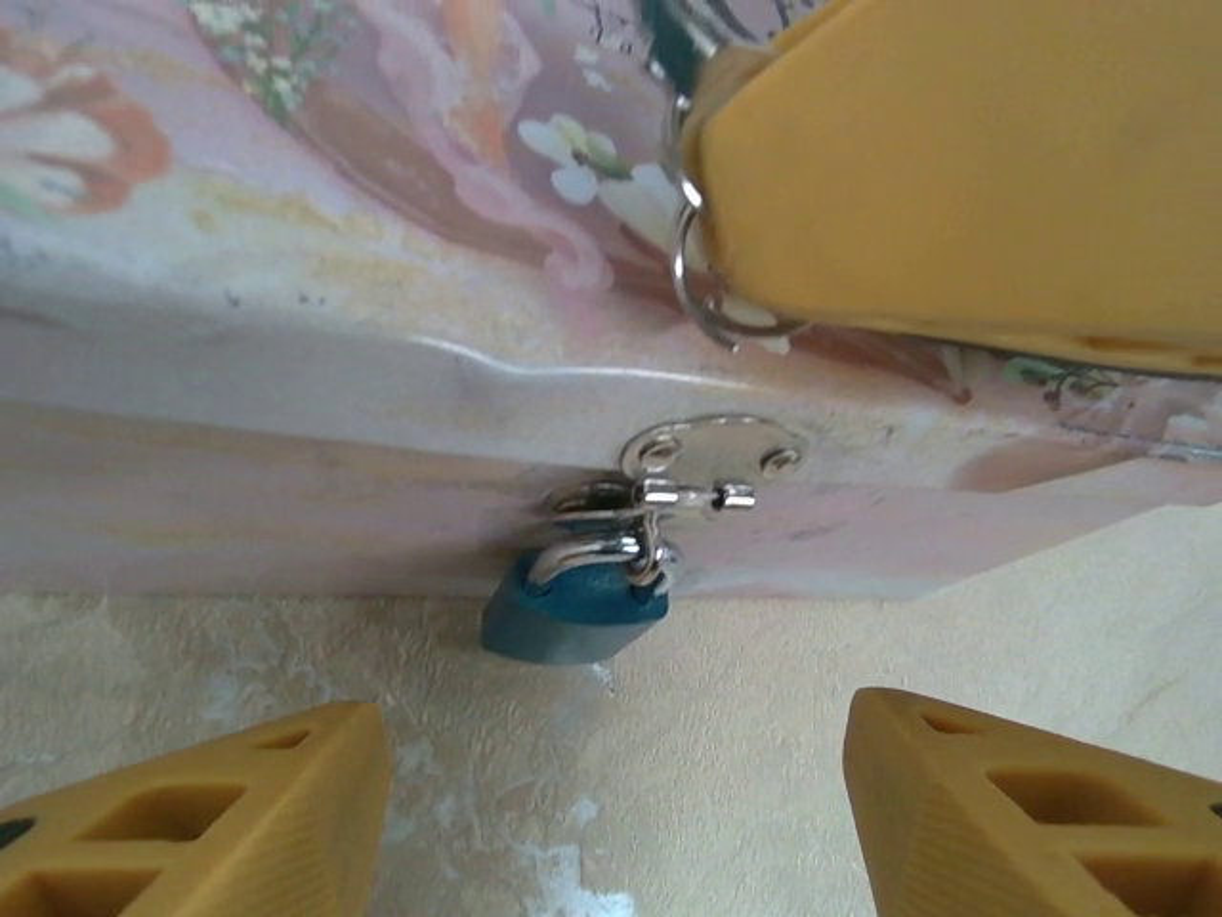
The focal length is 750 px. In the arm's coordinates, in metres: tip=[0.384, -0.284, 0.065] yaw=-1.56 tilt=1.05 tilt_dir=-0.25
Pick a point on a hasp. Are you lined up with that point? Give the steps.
Hasp: at (697, 459)
Spot straight below the gripper: (499, 772)
Gap right in the picture ~ -0.001 m
Gap up in the picture ~ 0.025 m
Picture right, in the arm's axes = (cos(yaw), sin(yaw)) = (cos(-1.56), sin(-1.56)) = (0.011, -1.000)
Picture up, in the arm's axes = (-sin(yaw), cos(yaw)) = (1.000, 0.011)
Move = gap right * picture right + gap up * picture up = -0.001 * (0.011, -1.000) + 0.025 * (1.000, 0.011) = (0.025, 0.001) m
Goal = tip + move = (0.384, -0.284) + (0.025, 0.001) = (0.409, -0.283) m
Length of the move = sqrt(0.025**2 + 0.001**2) = 0.025 m
Lined up (within 0.02 m)? 0.025 >= 0.02, so no
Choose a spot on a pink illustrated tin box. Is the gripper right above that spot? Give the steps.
Pink illustrated tin box: at (287, 213)
Spot straight below the gripper: (499, 772)
Gap right in the picture ~ -0.048 m
Gap up in the picture ~ 0.030 m
Picture right, in the arm's axes = (cos(yaw), sin(yaw)) = (cos(-1.56), sin(-1.56)) = (0.011, -1.000)
Picture up, in the arm's axes = (-sin(yaw), cos(yaw)) = (1.000, 0.011)
Move = gap right * picture right + gap up * picture up = -0.048 * (0.011, -1.000) + 0.030 * (1.000, 0.011) = (0.029, 0.048) m
Goal = tip + move = (0.384, -0.284) + (0.029, 0.048) = (0.413, -0.236) m
Length of the move = sqrt(0.029**2 + 0.048**2) = 0.056 m
Lined up (within 0.02 m)? 0.056 >= 0.02, so no
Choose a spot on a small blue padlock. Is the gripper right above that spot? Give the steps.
Small blue padlock: at (569, 606)
Spot straight below the gripper: (499, 772)
Gap right in the picture ~ -0.003 m
Gap up in the picture ~ 0.018 m
Picture right, in the arm's axes = (cos(yaw), sin(yaw)) = (cos(-1.56), sin(-1.56)) = (0.011, -1.000)
Picture up, in the arm's axes = (-sin(yaw), cos(yaw)) = (1.000, 0.011)
Move = gap right * picture right + gap up * picture up = -0.003 * (0.011, -1.000) + 0.018 * (1.000, 0.011) = (0.018, 0.003) m
Goal = tip + move = (0.384, -0.284) + (0.018, 0.003) = (0.402, -0.281) m
Length of the move = sqrt(0.018**2 + 0.003**2) = 0.018 m
Lined up (within 0.02 m)? 0.018 < 0.02, so yes
